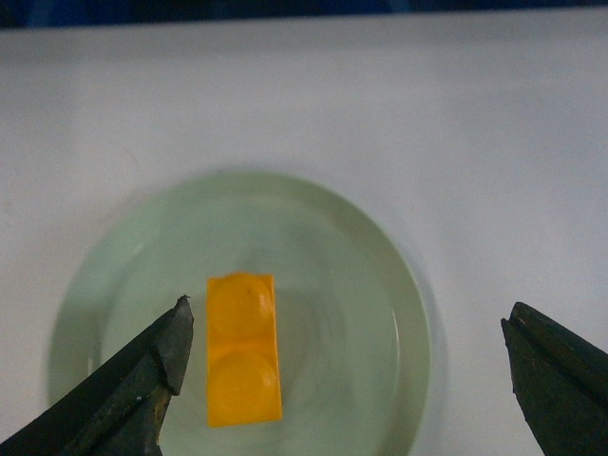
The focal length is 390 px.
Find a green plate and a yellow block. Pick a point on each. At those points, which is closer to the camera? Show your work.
Green plate: at (380, 314), depth ≈ 20.2 cm
Yellow block: at (244, 351), depth ≈ 14.5 cm
Depths: 14.5 < 20.2
Closer to the camera: yellow block
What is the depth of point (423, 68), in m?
0.280
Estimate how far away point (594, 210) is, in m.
0.249
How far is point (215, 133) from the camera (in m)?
0.243
